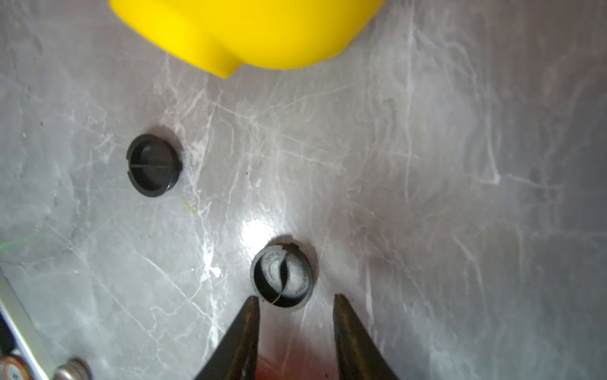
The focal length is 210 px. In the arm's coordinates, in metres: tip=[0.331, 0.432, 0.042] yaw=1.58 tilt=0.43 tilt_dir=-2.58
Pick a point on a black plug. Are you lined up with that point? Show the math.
Black plug: pixel (281, 281)
Where the gripper would land: (307, 280)
Offset right in the picture ≈ -0.015 m
Offset up in the picture ≈ -0.004 m
Picture right, in the arm's axes = (cos(yaw), sin(yaw)) = (cos(1.58), sin(1.58)) = (-0.009, 1.000)
Picture up, in the arm's axes = (-sin(yaw), cos(yaw)) = (-1.000, -0.009)
Move = offset right · picture right + offset up · picture up = -0.015 · (-0.009, 1.000) + (-0.004) · (-1.000, -0.009) = (0.004, -0.015) m
New position = tip + move = (0.331, 0.432) + (0.004, -0.015) = (0.335, 0.417) m
Distance to move = √(0.004² + (-0.015)²) = 0.016 m
Lined up (within 0.02 m)? 0.016 < 0.02, so yes
